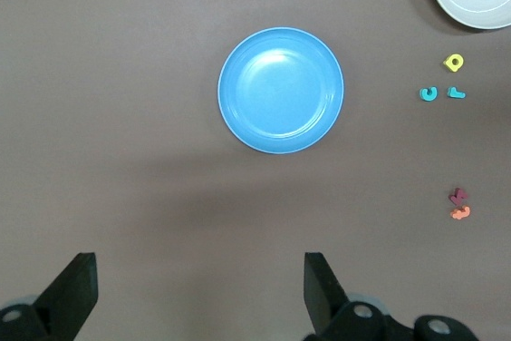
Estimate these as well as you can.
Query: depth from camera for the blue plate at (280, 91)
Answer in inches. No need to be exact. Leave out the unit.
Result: 22
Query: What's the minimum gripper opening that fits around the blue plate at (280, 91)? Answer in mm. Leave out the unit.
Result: 196
